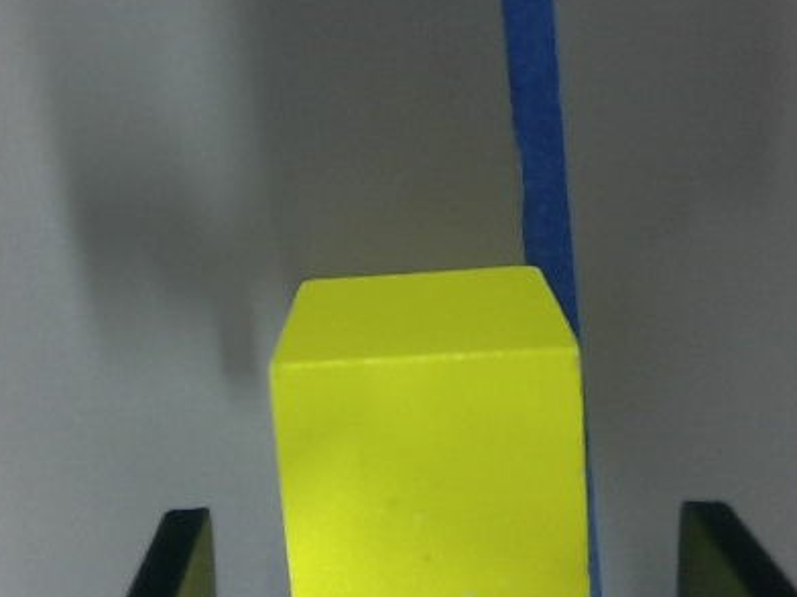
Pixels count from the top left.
The block at pixel column 425, row 388: how do the jaws need to move on all three axes to get there?
A. left 0.3 centimeters, up 2.9 centimeters, back 0.7 centimeters
B. left 0.3 centimeters, down 2.9 centimeters, back 0.7 centimeters
A
